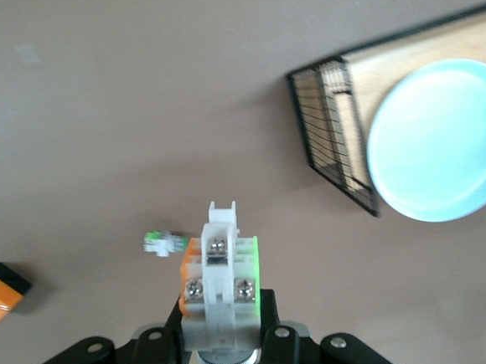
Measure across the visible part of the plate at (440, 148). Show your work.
Physical span ~ 18.8 cm
Opposite edges: (440, 61), (440, 221)
Span in the image = 221 - 61 = 160 px
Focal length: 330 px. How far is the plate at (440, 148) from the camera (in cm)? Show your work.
Distance = focal length * physical span / span in the image = 330 * 18.8 / 160 = 38.8 cm
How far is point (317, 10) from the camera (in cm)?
48.8
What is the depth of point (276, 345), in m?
0.109
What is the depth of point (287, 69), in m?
0.507
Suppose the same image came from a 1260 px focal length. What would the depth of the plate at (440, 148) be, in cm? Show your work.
Distance = focal length * physical span / span in the image = 1260 * 18.8 / 160 = 148.1 cm
